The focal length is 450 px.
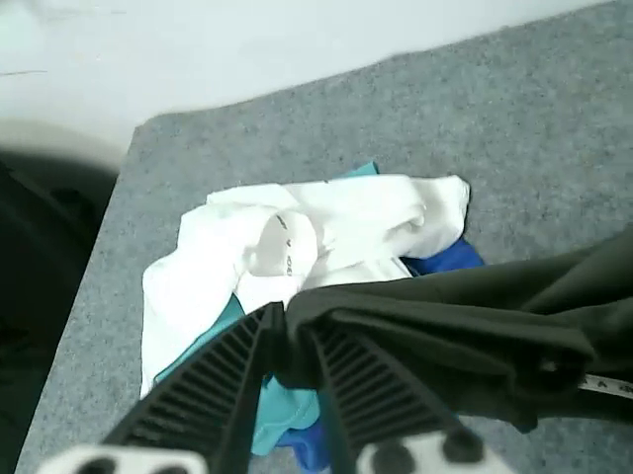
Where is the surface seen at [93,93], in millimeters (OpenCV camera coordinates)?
(-296, -194, 601)

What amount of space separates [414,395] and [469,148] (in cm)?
35.2

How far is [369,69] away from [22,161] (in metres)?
0.613

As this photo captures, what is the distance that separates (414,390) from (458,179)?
0.315m

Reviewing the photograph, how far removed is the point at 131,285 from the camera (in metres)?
0.492

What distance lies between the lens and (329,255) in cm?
31.6

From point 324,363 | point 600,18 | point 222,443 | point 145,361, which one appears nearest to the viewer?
point 222,443

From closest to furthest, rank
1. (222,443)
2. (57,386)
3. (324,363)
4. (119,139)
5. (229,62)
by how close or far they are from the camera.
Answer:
1. (222,443)
2. (324,363)
3. (57,386)
4. (229,62)
5. (119,139)

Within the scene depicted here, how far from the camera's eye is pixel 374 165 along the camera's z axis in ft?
1.413

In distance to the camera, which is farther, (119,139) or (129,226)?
(119,139)

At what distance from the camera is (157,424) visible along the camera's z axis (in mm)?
84

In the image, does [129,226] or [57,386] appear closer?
[57,386]

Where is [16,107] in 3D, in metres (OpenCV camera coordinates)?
(-0.429, -0.188, 0.642)

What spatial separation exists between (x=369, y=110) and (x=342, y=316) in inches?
15.40

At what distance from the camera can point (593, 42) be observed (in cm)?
40.2

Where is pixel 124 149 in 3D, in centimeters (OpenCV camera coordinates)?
(-29.6, -13.7, 69.5)

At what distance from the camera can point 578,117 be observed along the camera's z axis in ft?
1.224

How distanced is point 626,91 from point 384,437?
0.408m

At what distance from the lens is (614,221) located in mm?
324

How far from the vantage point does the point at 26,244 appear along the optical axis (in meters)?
0.546

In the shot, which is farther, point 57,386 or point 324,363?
point 57,386

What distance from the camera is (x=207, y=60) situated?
0.534m

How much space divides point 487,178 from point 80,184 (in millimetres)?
693
